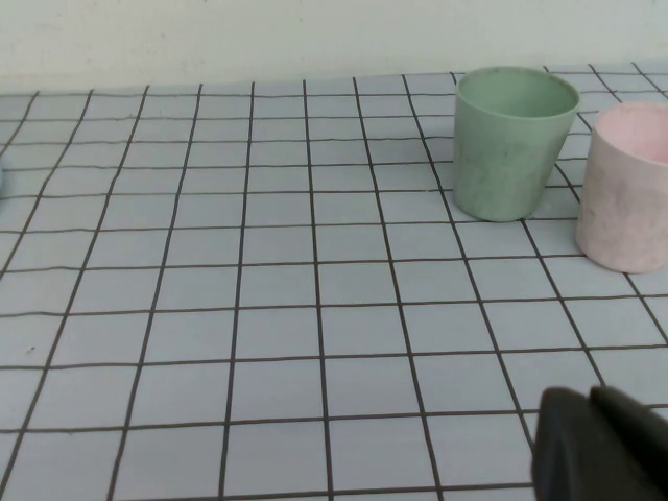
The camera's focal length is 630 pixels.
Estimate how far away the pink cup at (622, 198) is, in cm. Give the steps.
True span: about 9.6 cm
Edges: (622, 104), (622, 271)
Span in pixels = 271 - 104 = 167 px
Depth = focal length * true span / span in pixels = 630 * 9.6 / 167 = 36.2 cm
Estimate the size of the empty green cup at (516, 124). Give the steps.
True span: about 9.7 cm
Edges: (511, 220), (519, 67)
Span in pixels = sqrt((519 - 511)^2 + (220 - 67)^2) = 153 px
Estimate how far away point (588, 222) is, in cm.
37.1
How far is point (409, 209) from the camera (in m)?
0.410
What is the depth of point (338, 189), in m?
0.424
